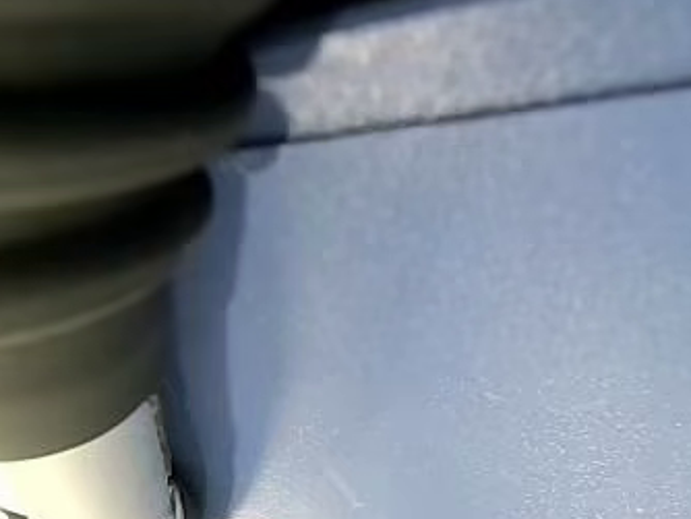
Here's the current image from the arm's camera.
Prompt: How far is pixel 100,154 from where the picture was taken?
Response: roughly 0.065 meters

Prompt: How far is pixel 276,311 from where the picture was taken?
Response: roughly 0.108 meters

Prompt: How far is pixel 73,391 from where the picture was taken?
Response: roughly 0.092 meters

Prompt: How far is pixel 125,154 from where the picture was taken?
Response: roughly 0.066 meters

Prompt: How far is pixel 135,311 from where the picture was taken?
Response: roughly 0.091 meters

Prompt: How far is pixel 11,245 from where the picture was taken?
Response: roughly 0.075 meters

